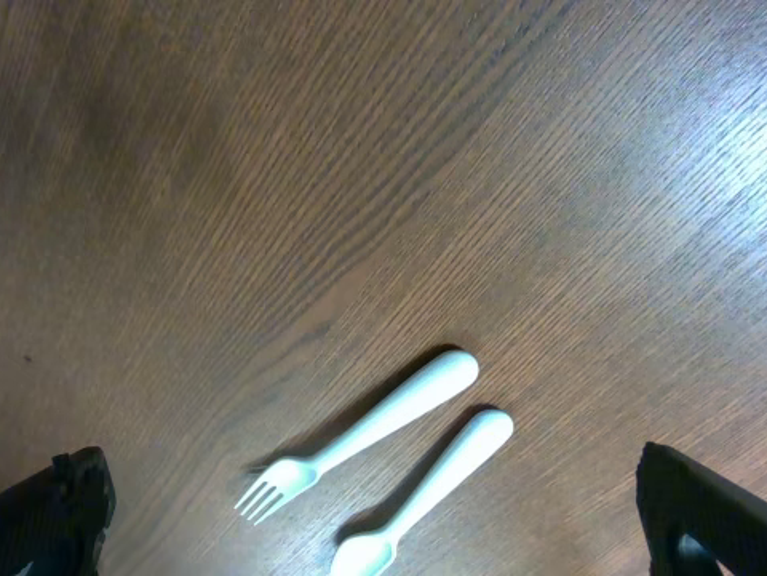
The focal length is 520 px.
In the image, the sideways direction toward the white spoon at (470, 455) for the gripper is right.
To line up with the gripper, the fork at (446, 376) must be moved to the left in this image.
